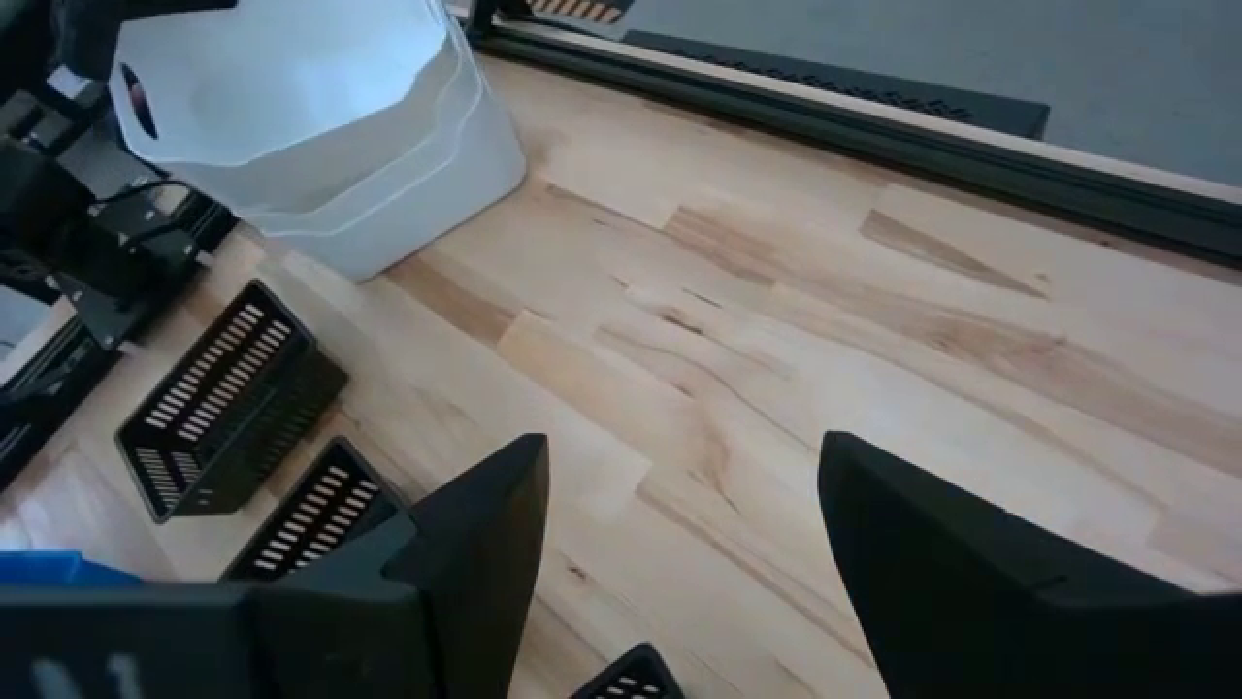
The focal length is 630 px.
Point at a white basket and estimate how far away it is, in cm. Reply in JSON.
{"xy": [313, 99], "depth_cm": 46.1}
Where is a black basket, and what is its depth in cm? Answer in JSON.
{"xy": [342, 501], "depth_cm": 39.2}
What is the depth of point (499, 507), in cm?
7.7
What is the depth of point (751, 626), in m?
0.30
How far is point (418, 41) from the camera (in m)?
0.45
